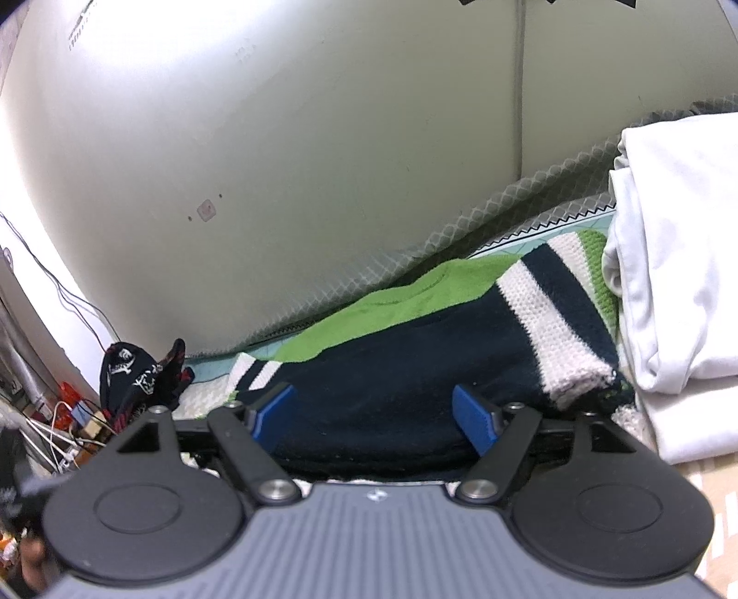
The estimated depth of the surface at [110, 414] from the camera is thirty-eight centimetres.
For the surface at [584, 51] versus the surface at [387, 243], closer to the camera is the surface at [584, 51].
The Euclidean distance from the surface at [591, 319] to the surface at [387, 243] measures twenty-eight centimetres.
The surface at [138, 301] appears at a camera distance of fifty-five centimetres.
